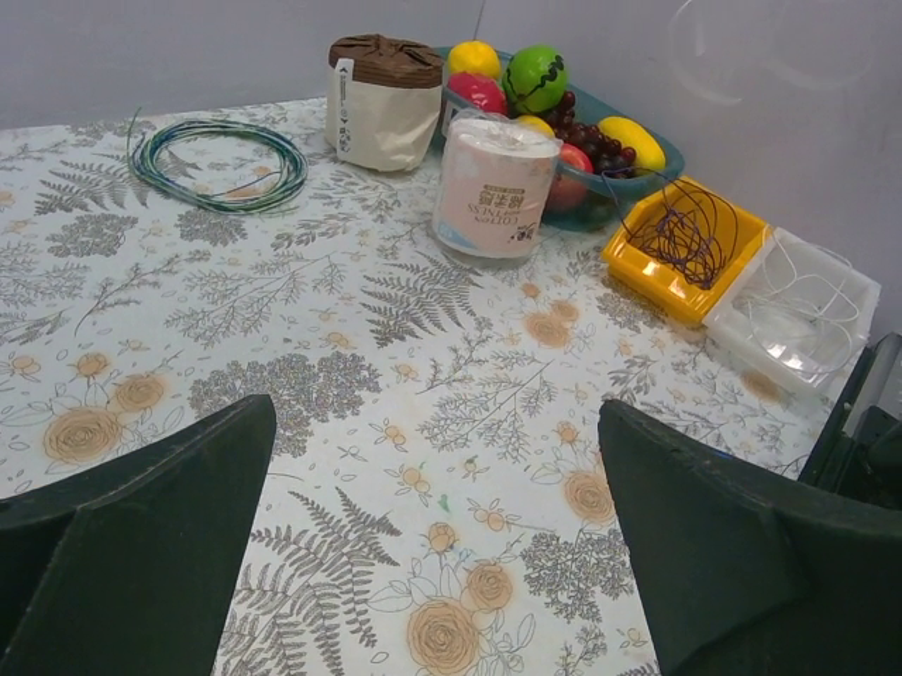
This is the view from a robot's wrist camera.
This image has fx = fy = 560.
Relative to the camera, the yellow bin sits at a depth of five hundred sixty millimetres.
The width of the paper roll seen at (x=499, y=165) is one hundred millimetres.
